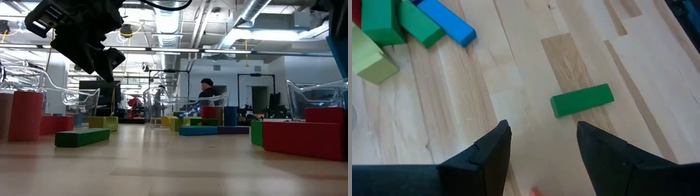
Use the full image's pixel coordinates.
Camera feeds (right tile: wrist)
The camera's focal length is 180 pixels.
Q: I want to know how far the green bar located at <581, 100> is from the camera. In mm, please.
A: 209
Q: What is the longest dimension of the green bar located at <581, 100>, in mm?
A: 76
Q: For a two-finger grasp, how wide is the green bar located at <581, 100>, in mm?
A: 25
